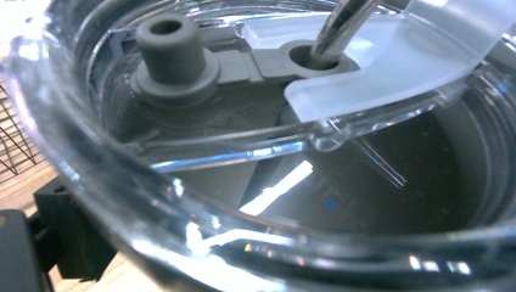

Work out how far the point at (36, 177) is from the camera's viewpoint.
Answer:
approximately 20.2 cm
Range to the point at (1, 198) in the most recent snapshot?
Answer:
approximately 19.1 cm
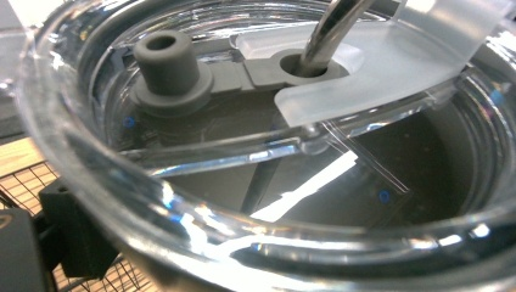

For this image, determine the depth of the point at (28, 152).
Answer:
approximately 37.0 cm
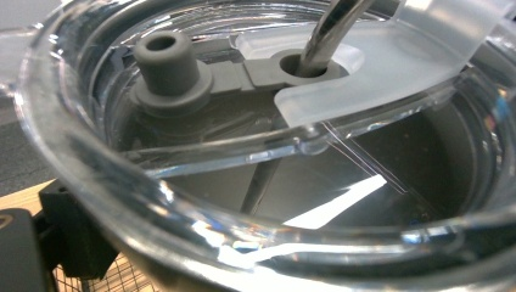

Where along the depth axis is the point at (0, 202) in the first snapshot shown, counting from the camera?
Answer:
approximately 18.9 cm
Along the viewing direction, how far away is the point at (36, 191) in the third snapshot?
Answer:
approximately 35.3 cm
